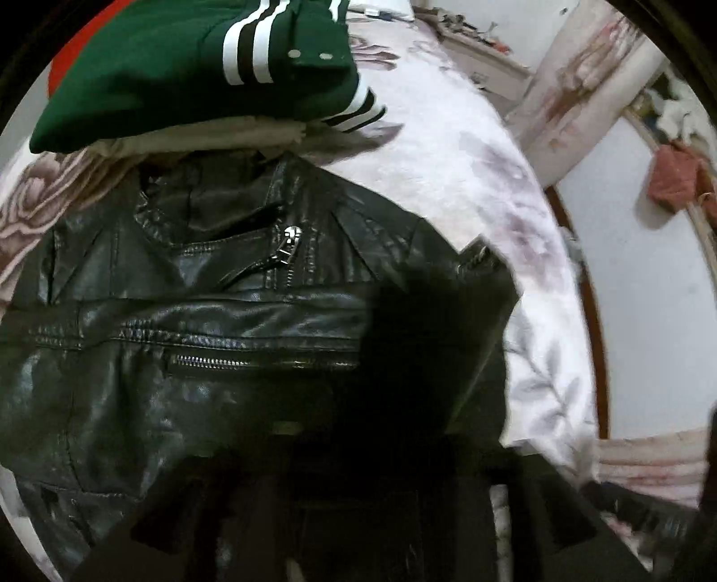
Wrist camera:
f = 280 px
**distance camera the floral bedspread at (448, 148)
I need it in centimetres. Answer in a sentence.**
It's roughly 26.7 cm from the lens.

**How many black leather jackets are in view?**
There is one black leather jacket.

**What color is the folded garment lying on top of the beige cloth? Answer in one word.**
Green

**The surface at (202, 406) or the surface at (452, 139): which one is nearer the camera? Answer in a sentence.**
I'd say the surface at (202, 406).

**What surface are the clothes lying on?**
They are lying on a bed with a pale floral cover.

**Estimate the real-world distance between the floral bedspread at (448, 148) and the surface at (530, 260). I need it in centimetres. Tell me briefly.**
Around 15.5 cm.

